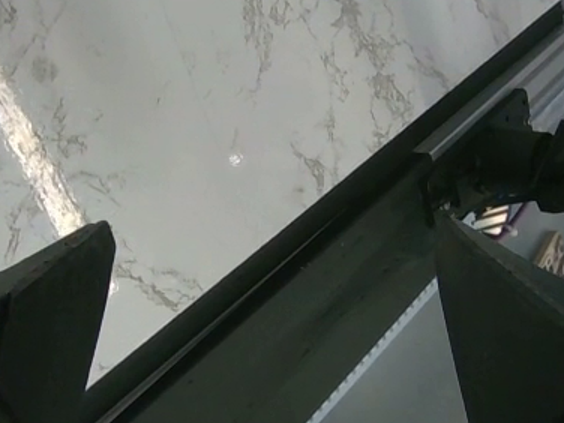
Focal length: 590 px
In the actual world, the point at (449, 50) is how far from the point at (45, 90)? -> 37.0 cm
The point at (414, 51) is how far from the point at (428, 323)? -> 25.4 cm
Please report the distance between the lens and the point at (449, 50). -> 52.6 cm
